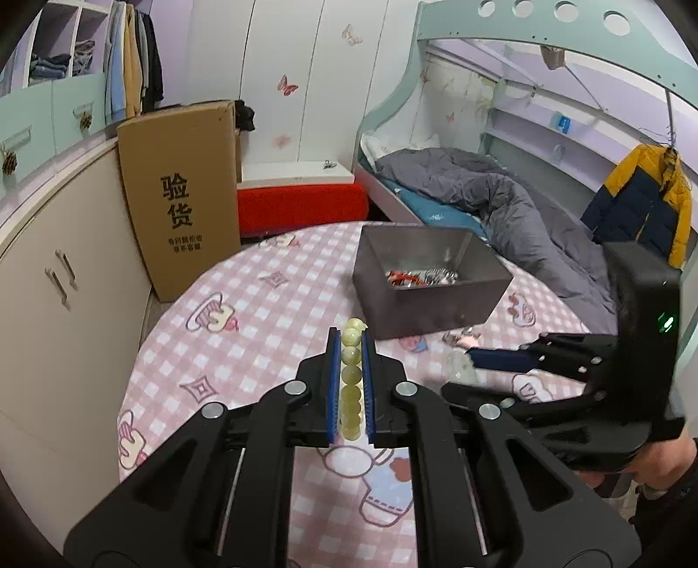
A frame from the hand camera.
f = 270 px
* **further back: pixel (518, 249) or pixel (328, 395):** pixel (518, 249)
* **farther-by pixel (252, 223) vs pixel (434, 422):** 1306 millimeters
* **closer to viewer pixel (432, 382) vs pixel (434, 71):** pixel (432, 382)
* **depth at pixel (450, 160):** 1477 millimeters
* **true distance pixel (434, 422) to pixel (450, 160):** 1688 millimeters
